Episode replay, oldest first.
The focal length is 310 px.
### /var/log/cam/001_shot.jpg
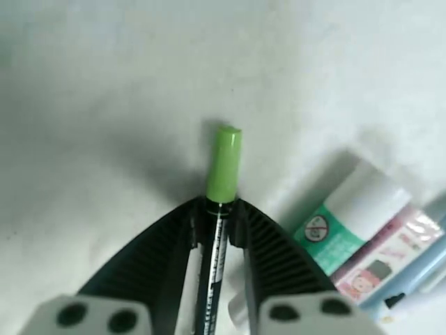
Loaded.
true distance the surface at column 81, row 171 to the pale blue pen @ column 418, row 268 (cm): 14.3
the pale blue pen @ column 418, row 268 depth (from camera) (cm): 13.5
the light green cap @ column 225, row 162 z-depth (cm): 11.7
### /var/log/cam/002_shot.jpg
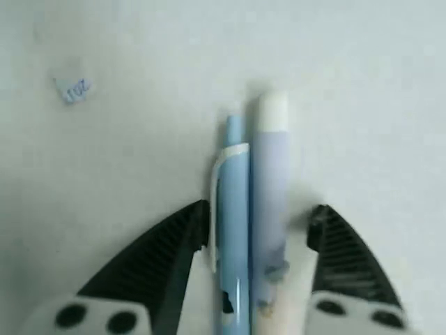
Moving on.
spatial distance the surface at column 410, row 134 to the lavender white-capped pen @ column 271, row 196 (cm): 6.6
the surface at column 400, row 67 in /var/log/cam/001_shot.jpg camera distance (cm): 10.6
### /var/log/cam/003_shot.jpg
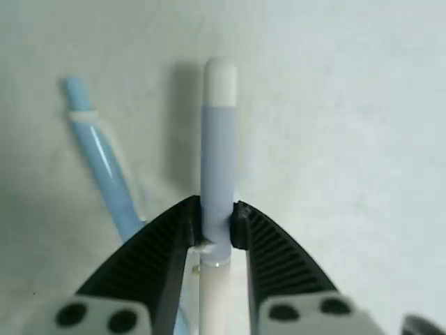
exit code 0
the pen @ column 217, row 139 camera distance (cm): 11.7
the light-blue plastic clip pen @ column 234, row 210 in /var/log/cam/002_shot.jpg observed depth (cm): 13.0
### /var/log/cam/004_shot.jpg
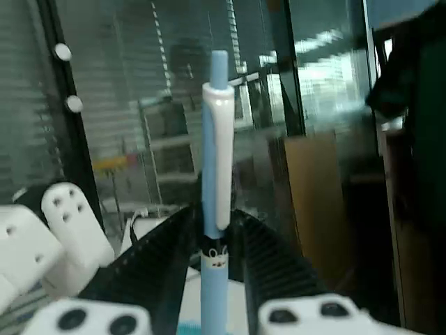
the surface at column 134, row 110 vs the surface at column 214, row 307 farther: surface at column 134, row 110
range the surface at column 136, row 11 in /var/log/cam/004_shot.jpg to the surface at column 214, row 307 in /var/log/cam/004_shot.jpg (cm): 93.8
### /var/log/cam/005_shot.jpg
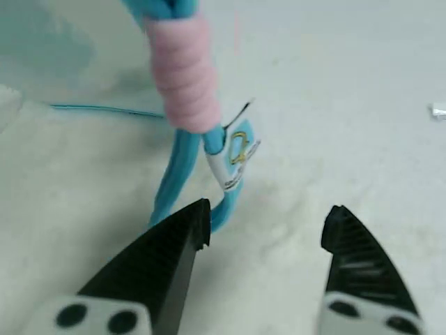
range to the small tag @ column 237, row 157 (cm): 13.8
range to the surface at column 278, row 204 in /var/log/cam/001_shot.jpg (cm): 12.6
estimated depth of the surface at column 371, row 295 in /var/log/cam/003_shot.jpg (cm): 16.2
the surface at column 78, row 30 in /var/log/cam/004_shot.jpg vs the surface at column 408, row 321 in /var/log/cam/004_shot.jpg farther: surface at column 408, row 321 in /var/log/cam/004_shot.jpg
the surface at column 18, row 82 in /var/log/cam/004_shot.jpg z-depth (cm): 69.8
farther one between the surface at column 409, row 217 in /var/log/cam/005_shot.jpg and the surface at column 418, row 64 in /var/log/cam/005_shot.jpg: surface at column 418, row 64 in /var/log/cam/005_shot.jpg
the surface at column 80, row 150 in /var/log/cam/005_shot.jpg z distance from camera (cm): 20.6
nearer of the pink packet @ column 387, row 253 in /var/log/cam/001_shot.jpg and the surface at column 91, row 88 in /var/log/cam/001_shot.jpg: surface at column 91, row 88 in /var/log/cam/001_shot.jpg
